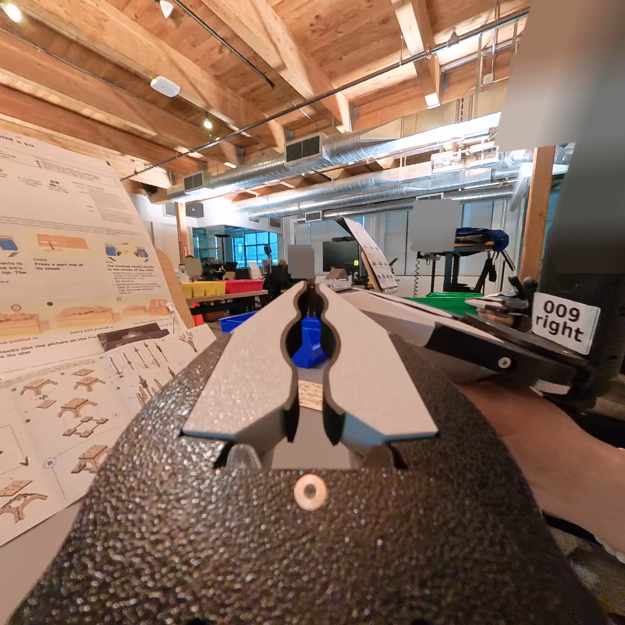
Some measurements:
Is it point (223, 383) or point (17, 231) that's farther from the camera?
point (17, 231)
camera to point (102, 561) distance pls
0.042 m
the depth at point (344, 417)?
0.069 m
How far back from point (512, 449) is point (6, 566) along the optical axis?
0.060 m
